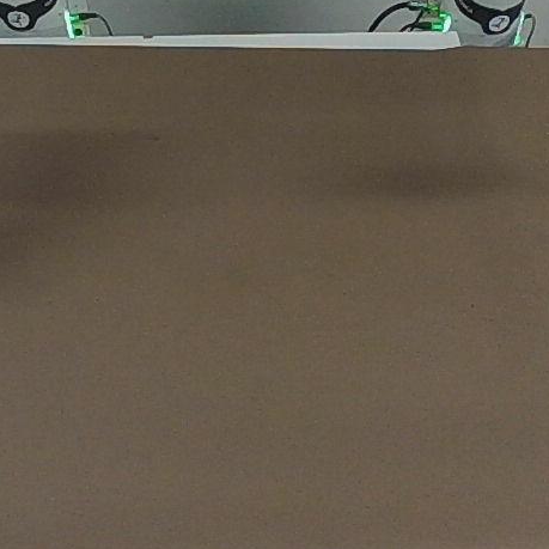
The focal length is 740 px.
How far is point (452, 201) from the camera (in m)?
1.069
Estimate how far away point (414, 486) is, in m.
0.838
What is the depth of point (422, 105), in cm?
117.5
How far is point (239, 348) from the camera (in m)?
0.930
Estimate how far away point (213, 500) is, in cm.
82.4
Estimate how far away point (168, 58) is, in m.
1.226
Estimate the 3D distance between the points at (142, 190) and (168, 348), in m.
0.250
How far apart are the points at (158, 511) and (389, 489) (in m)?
0.261
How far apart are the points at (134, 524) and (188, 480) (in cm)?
7.4
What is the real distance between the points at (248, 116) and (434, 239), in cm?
34.4
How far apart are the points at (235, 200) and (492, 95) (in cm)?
45.8
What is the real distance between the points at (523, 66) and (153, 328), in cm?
74.7
